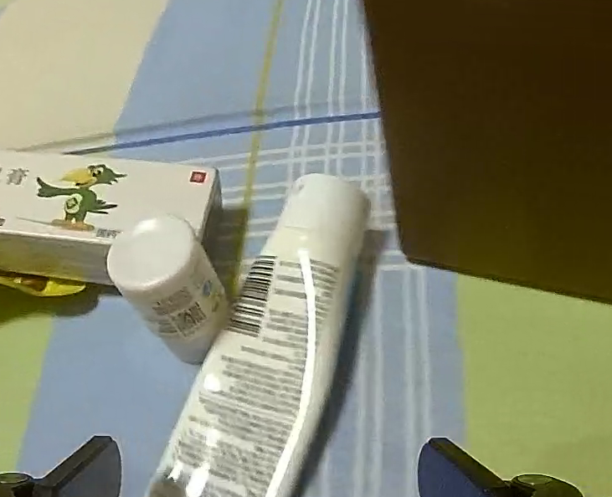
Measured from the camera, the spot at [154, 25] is 331 mm away.
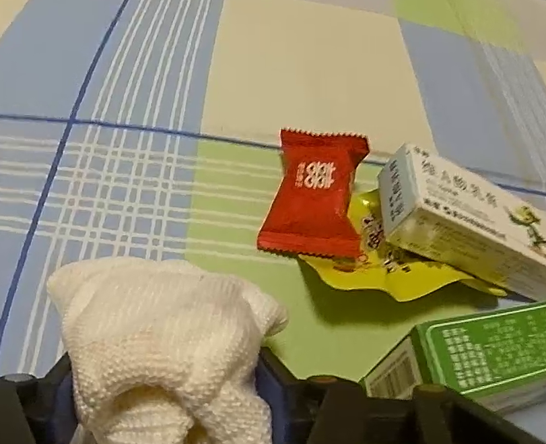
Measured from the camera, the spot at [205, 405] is 124 mm away.
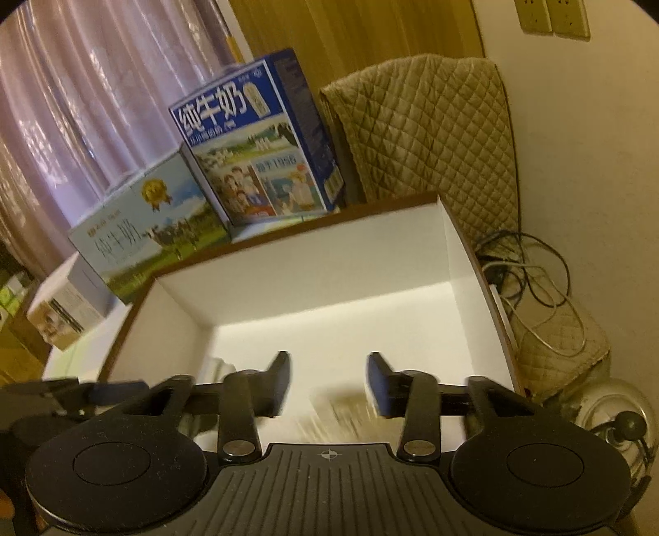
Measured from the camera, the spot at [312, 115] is 447 mm away.
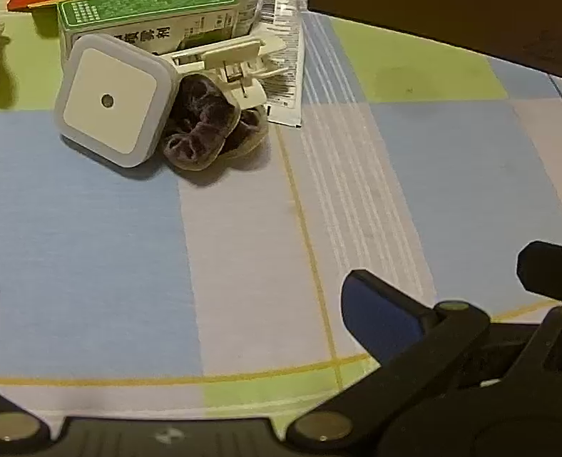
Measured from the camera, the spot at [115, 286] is 273 mm away.
